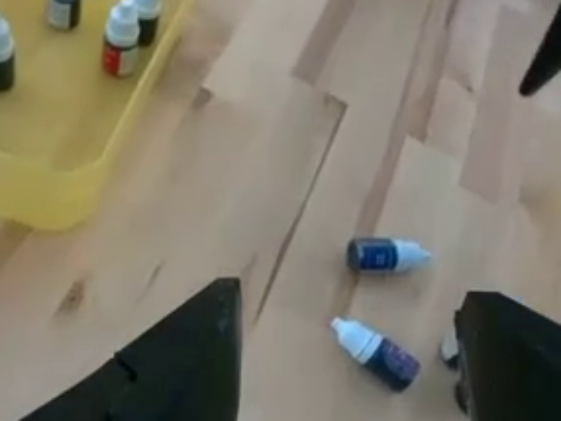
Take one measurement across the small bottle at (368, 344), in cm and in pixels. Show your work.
True size ≈ 4.9 cm
Edge pixels: (335, 318), (413, 381)
Size in the image = √((413 - 335)² + (381 - 318)²) = 100 px
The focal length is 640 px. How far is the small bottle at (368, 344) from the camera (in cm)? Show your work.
Distance = focal length · true size / size in the image = 640 · 4.9 / 100 = 31.4 cm
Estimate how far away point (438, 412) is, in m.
0.329
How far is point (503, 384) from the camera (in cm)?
8.8
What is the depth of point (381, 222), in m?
0.381
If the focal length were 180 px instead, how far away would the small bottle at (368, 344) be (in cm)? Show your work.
Distance = focal length · true size / size in the image = 180 · 4.9 / 100 = 8.8 cm
